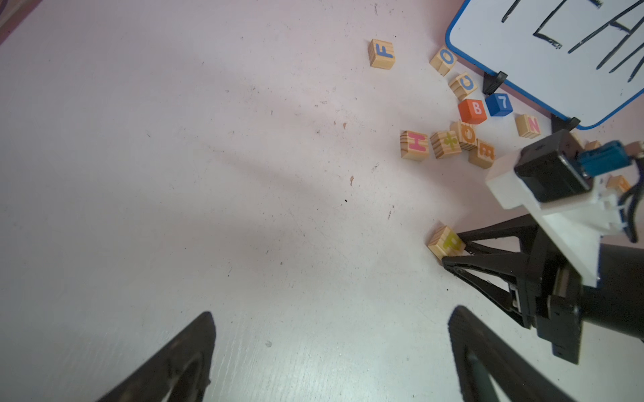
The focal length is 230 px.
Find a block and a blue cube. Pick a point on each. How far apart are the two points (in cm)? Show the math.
Block: pixel (381, 49), depth ≈ 29.1 cm
Blue cube: pixel (499, 106), depth ≈ 33.3 cm
Offset across the image ≈ 19.4 cm
Depth offset = 33.3 - 29.1 = 4.2 cm
Distance = sqrt(offset across the image^2 + depth offset^2) = sqrt(19.4^2 + 4.2^2) = 19.8 cm
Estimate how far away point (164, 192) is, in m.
0.194
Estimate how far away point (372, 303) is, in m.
0.222
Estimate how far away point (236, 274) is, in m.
0.194
